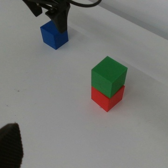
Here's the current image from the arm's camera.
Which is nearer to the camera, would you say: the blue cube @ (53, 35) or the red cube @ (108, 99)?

the red cube

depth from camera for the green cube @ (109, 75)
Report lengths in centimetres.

38.2 centimetres

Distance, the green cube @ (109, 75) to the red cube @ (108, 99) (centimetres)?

5.4 centimetres

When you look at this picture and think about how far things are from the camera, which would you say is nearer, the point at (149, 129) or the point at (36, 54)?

the point at (149, 129)

